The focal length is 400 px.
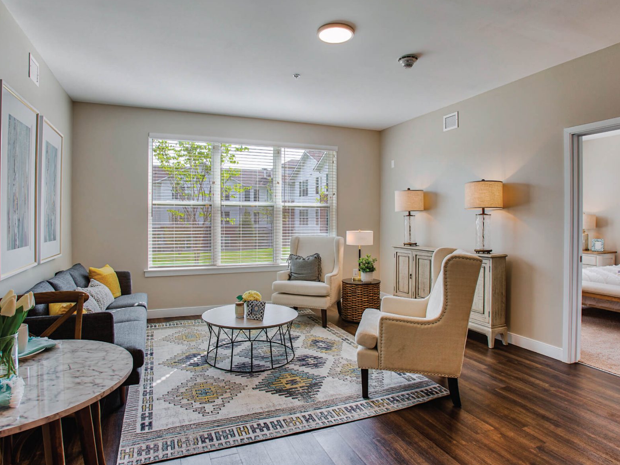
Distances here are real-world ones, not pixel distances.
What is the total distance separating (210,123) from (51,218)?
2.28 meters

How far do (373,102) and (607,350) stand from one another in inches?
137

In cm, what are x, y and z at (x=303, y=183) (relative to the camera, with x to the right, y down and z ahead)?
(-11, -72, 576)

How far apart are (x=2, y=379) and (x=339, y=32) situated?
2699 mm

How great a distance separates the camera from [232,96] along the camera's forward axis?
173 inches

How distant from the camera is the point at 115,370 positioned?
1.43 m

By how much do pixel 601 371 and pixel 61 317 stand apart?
13.1ft

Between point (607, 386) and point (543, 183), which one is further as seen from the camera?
point (543, 183)

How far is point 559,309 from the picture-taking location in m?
3.53

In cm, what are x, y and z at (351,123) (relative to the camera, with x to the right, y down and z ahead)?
(59, -158, 569)

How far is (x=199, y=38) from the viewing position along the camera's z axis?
295 centimetres

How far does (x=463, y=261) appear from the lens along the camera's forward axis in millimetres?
2494

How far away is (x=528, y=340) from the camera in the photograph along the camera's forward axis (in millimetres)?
3816

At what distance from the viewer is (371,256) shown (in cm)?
618

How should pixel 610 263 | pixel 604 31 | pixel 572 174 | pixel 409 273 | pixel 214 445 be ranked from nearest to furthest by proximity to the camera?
pixel 214 445 < pixel 604 31 < pixel 572 174 < pixel 409 273 < pixel 610 263

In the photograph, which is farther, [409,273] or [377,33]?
[409,273]

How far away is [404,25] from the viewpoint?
2.73 m

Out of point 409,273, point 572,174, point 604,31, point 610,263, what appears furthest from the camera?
point 610,263

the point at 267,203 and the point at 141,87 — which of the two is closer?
the point at 141,87

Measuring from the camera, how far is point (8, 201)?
248 centimetres

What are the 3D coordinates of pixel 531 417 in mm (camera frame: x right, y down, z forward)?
(1399, 1168, 2525)

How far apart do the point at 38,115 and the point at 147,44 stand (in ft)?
3.37

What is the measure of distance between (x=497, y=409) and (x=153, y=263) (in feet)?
13.3
